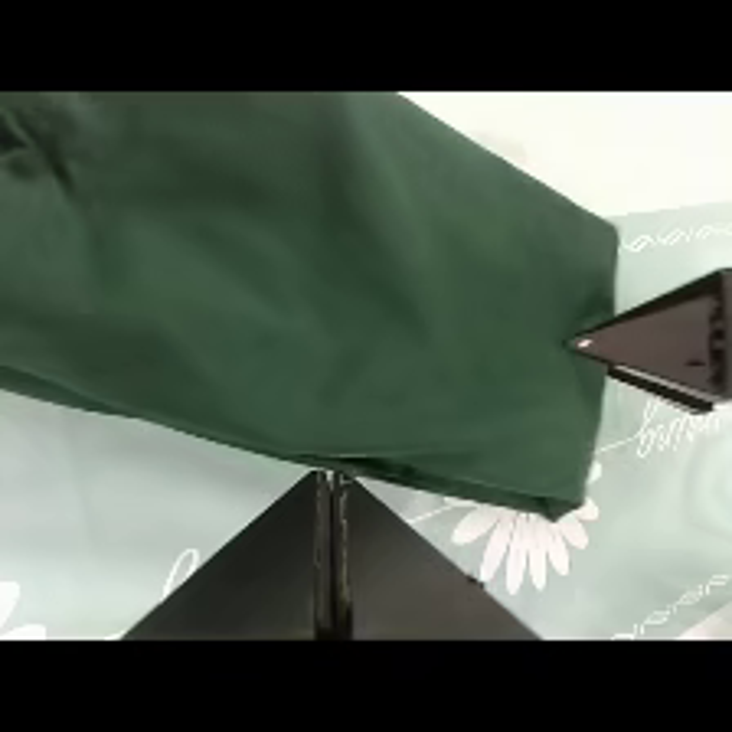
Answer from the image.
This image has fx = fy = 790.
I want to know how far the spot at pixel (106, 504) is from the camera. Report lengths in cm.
Around 30.0cm.
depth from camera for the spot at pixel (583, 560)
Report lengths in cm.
Its depth is about 44.6cm.
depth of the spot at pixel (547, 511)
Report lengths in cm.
Roughly 42.6cm.
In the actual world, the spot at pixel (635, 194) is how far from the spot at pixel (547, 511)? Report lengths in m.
approx 0.204m
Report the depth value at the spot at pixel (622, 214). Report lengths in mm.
Approximately 472mm.
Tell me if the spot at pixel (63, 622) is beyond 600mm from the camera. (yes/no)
No.
